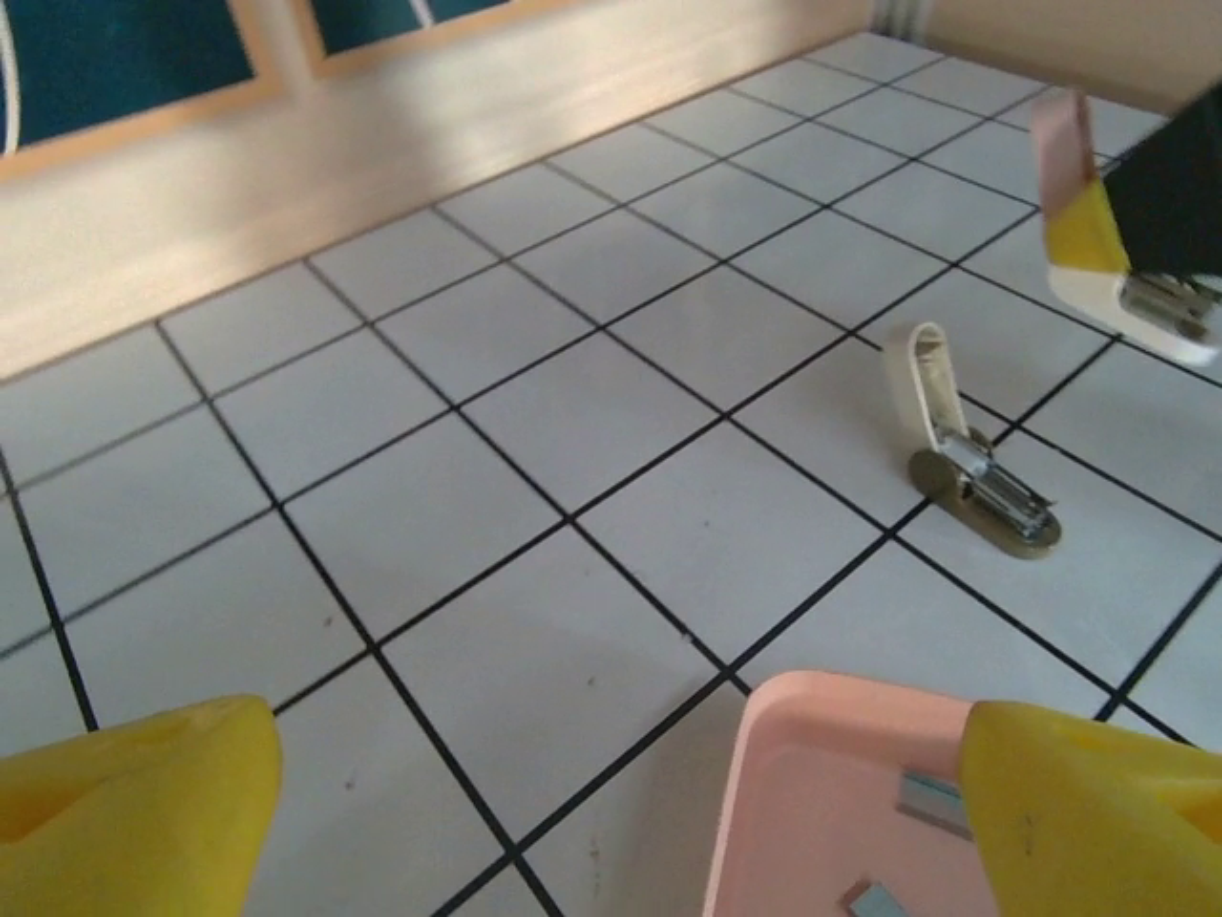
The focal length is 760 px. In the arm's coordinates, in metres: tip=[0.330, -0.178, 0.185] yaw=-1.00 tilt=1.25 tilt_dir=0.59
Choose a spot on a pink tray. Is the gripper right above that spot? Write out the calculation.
Pink tray: at (812, 826)
Going straight down, the gripper lands: below the picture
Gap right in the picture ≈ 0.056 m
Gap up in the picture ≈ 0.048 m
Picture right, in the arm's axes = (cos(yaw), sin(yaw)) = (cos(-1.00), sin(-1.00)) = (0.540, -0.841)
Picture up, in the arm's axes = (-sin(yaw), cos(yaw)) = (0.841, 0.540)
Move = gap right × picture right + gap up × picture up = 0.056 × (0.540, -0.841) + 0.048 × (0.841, 0.540) = (0.071, -0.021) m
Goal = tip + move = (0.330, -0.178) + (0.071, -0.021) = (0.401, -0.199) m
Distance to move = √(0.071² + (-0.021)²) = 0.074 m
Lined up (within 0.02 m)? 0.074 ≥ 0.02, so no
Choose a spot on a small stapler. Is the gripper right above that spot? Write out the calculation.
Small stapler: at (957, 472)
Going straight down, the gripper lands: below the picture
Gap right in the picture ≈ 0.140 m
Gap up in the picture ≈ 0.183 m
Picture right, in the arm's axes = (cos(yaw), sin(yaw)) = (cos(-1.00), sin(-1.00)) = (0.540, -0.841)
Picture up, in the arm's axes = (-sin(yaw), cos(yaw)) = (0.841, 0.540)
Move = gap right × picture right + gap up × picture up = 0.140 × (0.540, -0.841) + 0.183 × (0.841, 0.540) = (0.230, -0.019) m
Goal = tip + move = (0.330, -0.178) + (0.230, -0.019) = (0.560, -0.197) m
Distance to move = √(0.230² + (-0.019)²) = 0.231 m
Lined up (within 0.02 m)? 0.231 ≥ 0.02, so no
